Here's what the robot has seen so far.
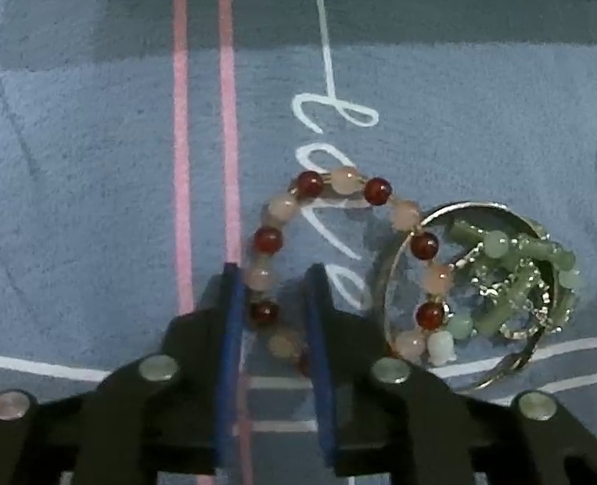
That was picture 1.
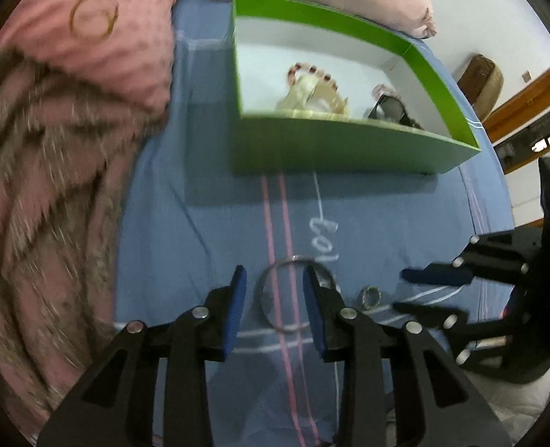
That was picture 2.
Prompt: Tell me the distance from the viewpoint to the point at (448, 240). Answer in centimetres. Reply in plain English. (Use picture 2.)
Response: The camera is 21.6 cm from the point at (448, 240).

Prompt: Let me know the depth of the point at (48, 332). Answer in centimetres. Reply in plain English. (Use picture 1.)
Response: Maybe 12.3 cm.

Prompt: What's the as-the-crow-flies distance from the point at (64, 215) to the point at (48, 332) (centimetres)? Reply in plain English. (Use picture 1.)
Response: My estimate is 3.4 cm.

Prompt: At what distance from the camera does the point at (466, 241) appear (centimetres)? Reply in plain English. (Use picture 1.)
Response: Close to 13.7 cm.

